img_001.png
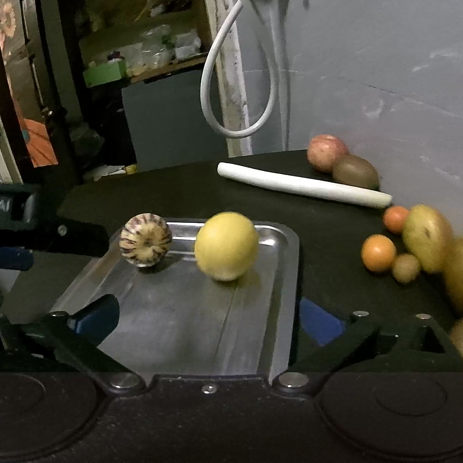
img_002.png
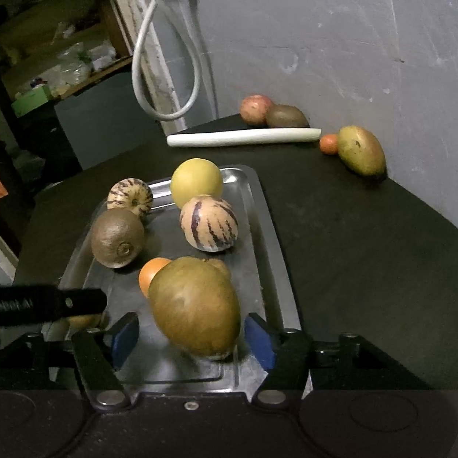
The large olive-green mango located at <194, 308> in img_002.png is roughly 1.9 in across.
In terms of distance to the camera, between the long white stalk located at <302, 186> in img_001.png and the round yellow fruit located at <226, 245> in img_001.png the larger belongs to the long white stalk.
